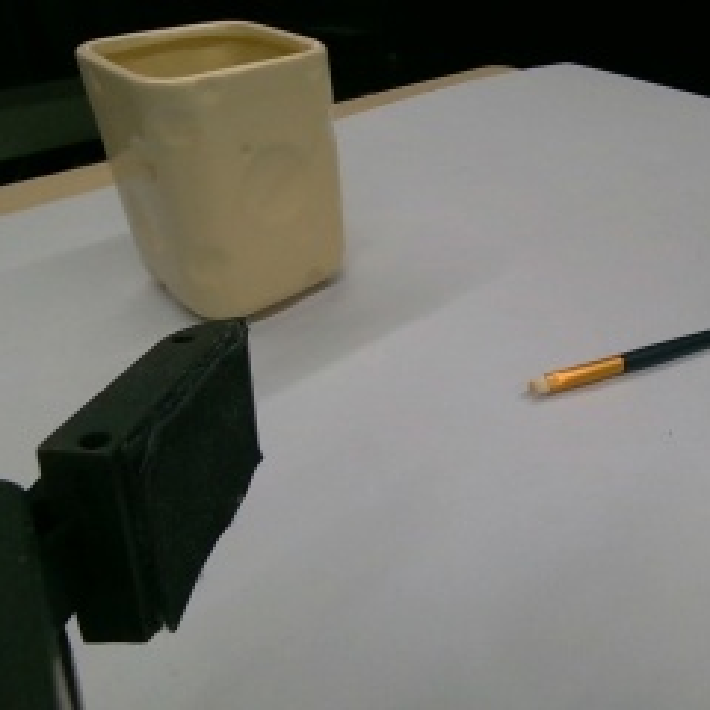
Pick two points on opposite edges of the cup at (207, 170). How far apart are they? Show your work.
Real span ≈ 9.5 cm
Edge pixels: (117, 182), (334, 155)
Apparent span = √((334 - 117)² + (182 - 155)²) = 219 px
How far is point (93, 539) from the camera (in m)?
0.069
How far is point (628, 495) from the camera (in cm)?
22.2
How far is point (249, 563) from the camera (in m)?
0.198
